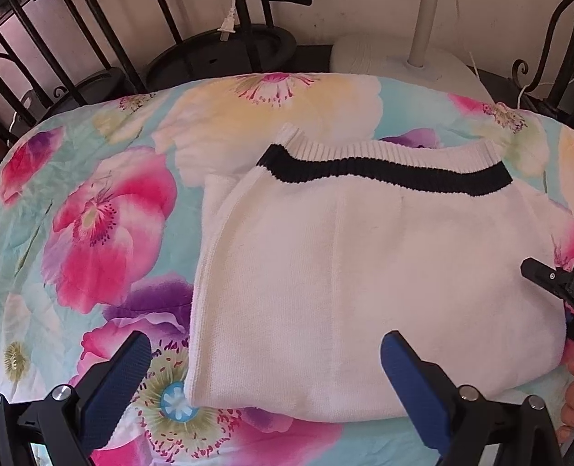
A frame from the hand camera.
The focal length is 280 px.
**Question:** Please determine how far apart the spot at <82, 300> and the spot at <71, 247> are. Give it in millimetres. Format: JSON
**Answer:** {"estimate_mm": 67}

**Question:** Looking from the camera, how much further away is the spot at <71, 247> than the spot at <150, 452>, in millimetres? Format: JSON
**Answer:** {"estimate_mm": 85}

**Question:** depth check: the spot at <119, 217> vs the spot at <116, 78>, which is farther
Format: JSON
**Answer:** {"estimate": "spot at <116, 78>"}

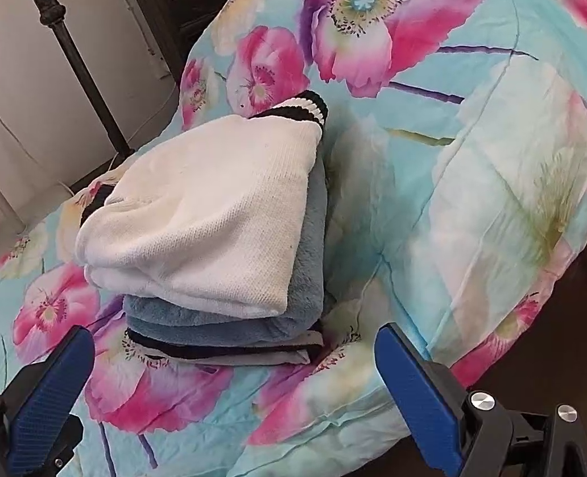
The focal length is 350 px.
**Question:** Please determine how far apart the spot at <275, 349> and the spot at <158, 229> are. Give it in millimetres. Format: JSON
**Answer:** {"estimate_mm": 156}

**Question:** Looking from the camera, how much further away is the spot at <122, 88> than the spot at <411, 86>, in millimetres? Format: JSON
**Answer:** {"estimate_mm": 642}

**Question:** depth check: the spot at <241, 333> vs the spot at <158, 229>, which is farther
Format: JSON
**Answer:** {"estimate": "spot at <241, 333>"}

